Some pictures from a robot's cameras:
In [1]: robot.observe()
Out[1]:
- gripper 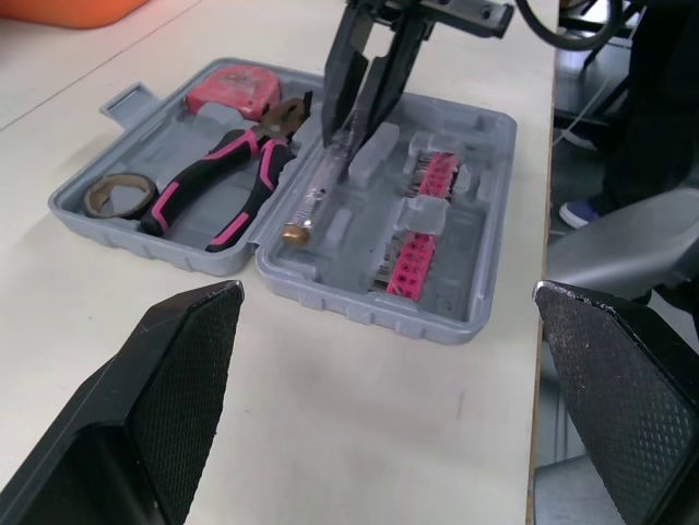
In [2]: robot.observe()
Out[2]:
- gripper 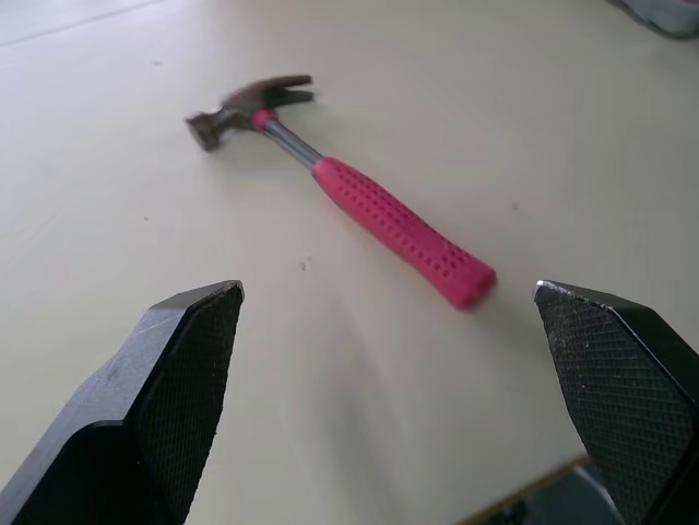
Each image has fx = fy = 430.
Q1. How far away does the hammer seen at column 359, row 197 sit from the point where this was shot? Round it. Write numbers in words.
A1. nineteen centimetres

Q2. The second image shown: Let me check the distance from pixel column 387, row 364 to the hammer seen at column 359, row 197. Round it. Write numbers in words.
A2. seven centimetres

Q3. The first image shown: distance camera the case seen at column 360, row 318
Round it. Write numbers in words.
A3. twenty-one centimetres

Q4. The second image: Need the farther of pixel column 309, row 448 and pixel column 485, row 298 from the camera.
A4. pixel column 485, row 298

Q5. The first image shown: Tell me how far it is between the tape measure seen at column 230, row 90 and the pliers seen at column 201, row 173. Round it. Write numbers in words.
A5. ten centimetres

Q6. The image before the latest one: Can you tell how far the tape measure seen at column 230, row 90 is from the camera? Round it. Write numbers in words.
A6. thirty-two centimetres

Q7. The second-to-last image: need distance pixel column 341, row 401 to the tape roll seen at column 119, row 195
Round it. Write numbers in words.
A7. eighteen centimetres

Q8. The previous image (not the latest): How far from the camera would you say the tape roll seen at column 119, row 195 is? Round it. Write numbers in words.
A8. twenty-five centimetres

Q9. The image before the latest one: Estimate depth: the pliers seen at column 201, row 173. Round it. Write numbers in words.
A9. twenty-six centimetres

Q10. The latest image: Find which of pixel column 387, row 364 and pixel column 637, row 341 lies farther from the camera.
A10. pixel column 387, row 364

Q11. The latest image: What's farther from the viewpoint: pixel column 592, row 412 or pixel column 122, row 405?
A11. pixel column 592, row 412

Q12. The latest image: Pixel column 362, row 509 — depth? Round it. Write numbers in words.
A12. fourteen centimetres

